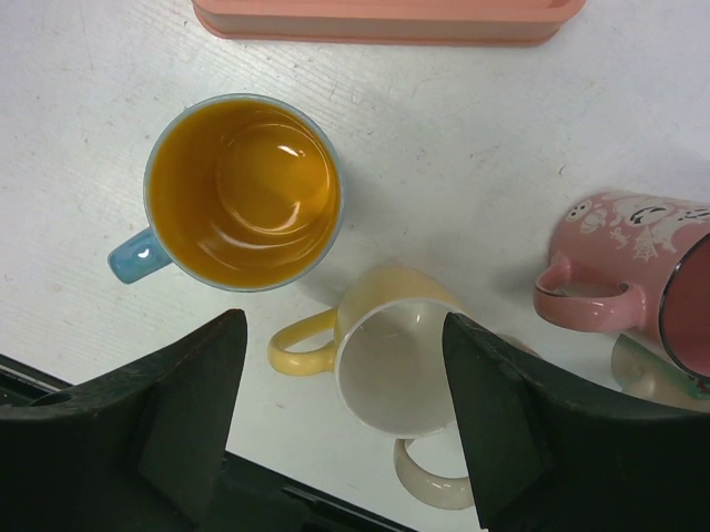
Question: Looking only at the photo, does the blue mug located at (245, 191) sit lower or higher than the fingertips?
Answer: higher

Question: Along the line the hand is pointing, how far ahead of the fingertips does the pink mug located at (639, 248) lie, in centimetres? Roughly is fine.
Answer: approximately 7 centimetres

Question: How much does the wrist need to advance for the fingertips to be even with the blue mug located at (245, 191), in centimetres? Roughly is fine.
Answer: approximately 14 centimetres

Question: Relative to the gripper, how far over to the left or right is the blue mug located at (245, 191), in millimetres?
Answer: left: 68 millimetres

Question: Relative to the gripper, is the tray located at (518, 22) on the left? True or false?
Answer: false

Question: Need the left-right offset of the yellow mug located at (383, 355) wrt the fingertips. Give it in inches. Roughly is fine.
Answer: right: 1 inch

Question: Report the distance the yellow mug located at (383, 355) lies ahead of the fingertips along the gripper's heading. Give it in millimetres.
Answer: approximately 64 millimetres

